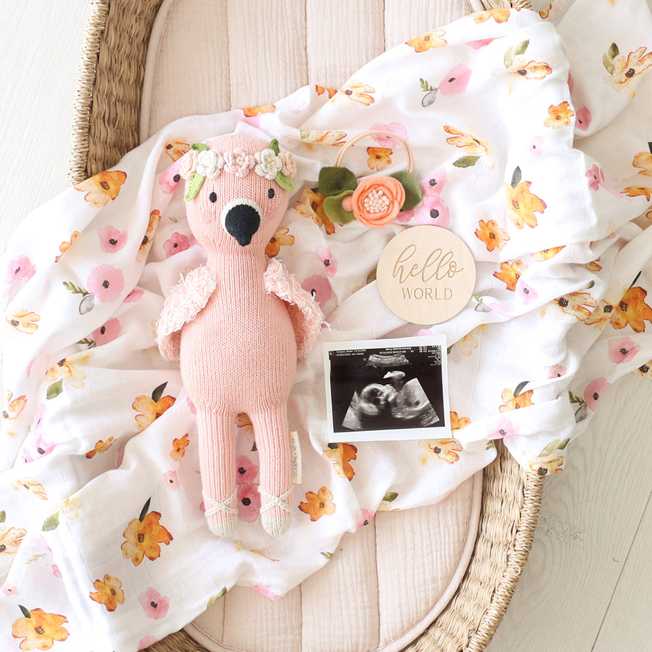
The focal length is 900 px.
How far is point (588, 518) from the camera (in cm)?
89.2
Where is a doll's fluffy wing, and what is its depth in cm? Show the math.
Pixel: (295, 305)
Edge pixels: (271, 259), (314, 341)
Size in the image = √((314 − 271)² + (341 − 259)²) = 93 px
Physical size ≈ 7.9 cm
Depth = focal length × physical size ÷ size in the image = 900 × 7.9 ÷ 93 = 76.5 cm
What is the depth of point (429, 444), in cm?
82.5
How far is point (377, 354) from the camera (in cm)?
81.6
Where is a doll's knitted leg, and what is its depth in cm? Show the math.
Pixel: (274, 467)
Edge pixels: (271, 407), (278, 534)
Size in the image = √((278 − 271)² + (534 − 407)²) = 127 px
Physical size ≈ 10.9 cm
Depth = focal length × physical size ÷ size in the image = 900 × 10.9 ÷ 127 = 77.2 cm
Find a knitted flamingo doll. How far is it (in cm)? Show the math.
Pixel: (238, 321)
Edge pixels: (235, 136), (235, 527)
Size in the image = 527 − 136 = 391 px
Physical size ≈ 32.8 cm
Depth = focal length × physical size ÷ size in the image = 900 × 32.8 ÷ 391 = 75.5 cm
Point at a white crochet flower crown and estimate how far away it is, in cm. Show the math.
Pixel: (236, 165)
Edge pixels: (180, 168), (296, 164)
Size in the image = √((296 − 180)² + (168 − 164)²) = 116 px
Physical size ≈ 9.6 cm
Depth = focal length × physical size ÷ size in the image = 900 × 9.6 ÷ 116 = 74.5 cm
